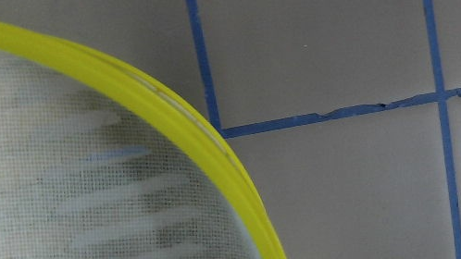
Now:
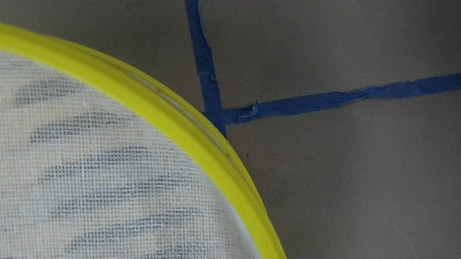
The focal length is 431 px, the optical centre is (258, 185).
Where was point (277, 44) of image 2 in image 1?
hidden
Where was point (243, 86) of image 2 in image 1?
out of view
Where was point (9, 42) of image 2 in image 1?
moved
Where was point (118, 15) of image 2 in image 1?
out of view
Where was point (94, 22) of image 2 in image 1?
out of view
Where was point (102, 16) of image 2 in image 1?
out of view
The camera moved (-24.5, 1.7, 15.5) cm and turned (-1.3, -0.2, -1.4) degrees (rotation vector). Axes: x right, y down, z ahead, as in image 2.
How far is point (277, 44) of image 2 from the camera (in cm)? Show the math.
Match in image 1: hidden, so can't triangulate
Depth by eye ≈ 24.8 cm
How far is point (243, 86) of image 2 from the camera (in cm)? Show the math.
Match in image 1: out of view, so can't triangulate
Depth by eye ≈ 24.9 cm
